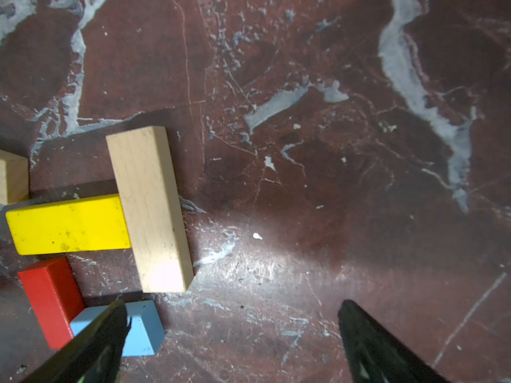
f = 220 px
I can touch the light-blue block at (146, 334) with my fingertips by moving 2 inches to the left, 2 inches down and 1 inch forward.
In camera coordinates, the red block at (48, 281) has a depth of 6 inches.
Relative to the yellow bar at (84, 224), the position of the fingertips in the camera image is lower.
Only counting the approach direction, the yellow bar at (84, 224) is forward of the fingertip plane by 2 inches.
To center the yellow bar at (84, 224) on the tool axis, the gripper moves 4 inches to the left and 0 inches up.
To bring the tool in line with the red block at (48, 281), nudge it left.
